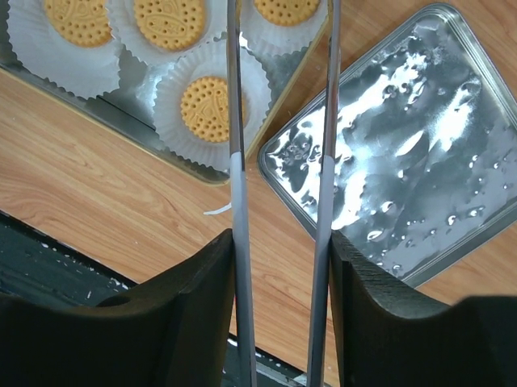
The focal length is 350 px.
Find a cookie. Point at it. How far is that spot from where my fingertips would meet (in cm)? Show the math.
Where the fingertips would meet: at (283, 237), depth ≈ 14.9 cm
Cookie: at (77, 18), depth ≈ 23.5 cm
Ahead = object depth − fingertip depth = 23.5 − 14.9 = 8.6 cm
Right of the fingertips ≈ -14.4 cm
Down from the fingertips ≈ -13.8 cm
Distance = √(ahead² + right² + down²) = √(8.6² + (-14.4)² + (-13.8)²) = 21.7 cm
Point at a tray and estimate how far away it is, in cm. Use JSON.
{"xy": [447, 169], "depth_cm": 28.9}
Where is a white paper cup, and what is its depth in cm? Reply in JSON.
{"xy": [201, 64], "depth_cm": 24.8}
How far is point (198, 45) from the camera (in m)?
0.245
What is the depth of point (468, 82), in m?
0.267
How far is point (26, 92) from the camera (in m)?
0.269
